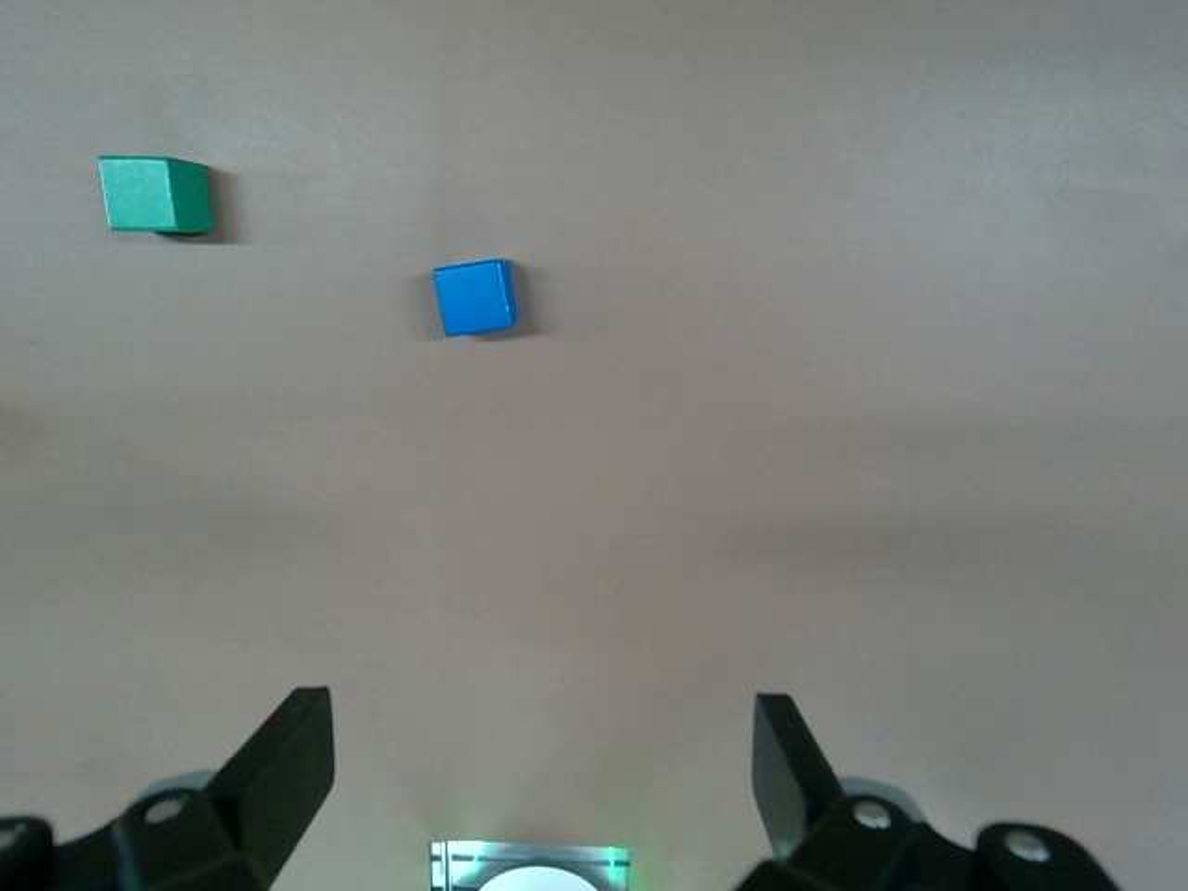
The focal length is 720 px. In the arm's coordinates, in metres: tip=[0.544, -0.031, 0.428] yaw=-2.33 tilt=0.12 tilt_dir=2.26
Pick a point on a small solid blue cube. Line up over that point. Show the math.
Small solid blue cube: pixel (476, 292)
Going straight down, the gripper lands at: (587, 398)
Gap right in the picture ≈ -0.078 m
Gap up in the picture ≈ 0.086 m
Picture right, in the arm's axes = (cos(yaw), sin(yaw)) = (cos(-2.33), sin(-2.33)) = (-0.688, -0.725)
Picture up, in the arm's axes = (-sin(yaw), cos(yaw)) = (0.725, -0.688)
Move = gap right · picture right + gap up · picture up = -0.078 · (-0.688, -0.725) + 0.086 · (0.725, -0.688) = (0.116, -0.003) m
Target = tip + move = (0.544, -0.031) + (0.116, -0.003) = (0.660, -0.034) m
Length of the move = √(0.116² + (-0.003)²) = 0.116 m
Lined up before the move (within 0.02 m)? 0.116 ≥ 0.02, so no
